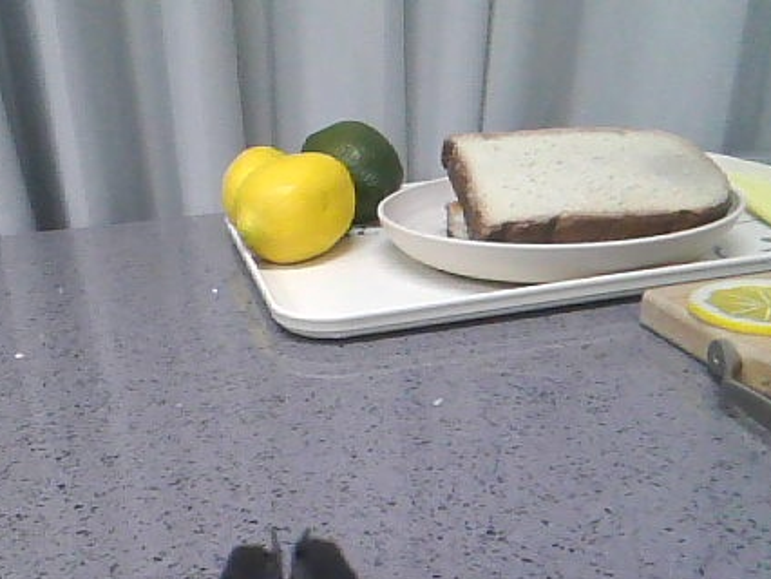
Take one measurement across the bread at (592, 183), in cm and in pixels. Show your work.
True span ≈ 14.4 cm
Opposite edges: (452, 191), (725, 177)
Apparent span = √((725 - 452)² + (191 - 177)²) = 273 px
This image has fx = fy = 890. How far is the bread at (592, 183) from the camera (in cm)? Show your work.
Depth = focal length · true span / apparent span = 890 · 14.4 / 273 = 46.9 cm
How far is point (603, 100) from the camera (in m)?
0.748
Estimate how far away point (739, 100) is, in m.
0.756
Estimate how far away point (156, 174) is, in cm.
73.3
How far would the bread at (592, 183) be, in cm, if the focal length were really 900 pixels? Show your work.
Depth = focal length · true span / apparent span = 900 · 14.4 / 273 = 47.5 cm
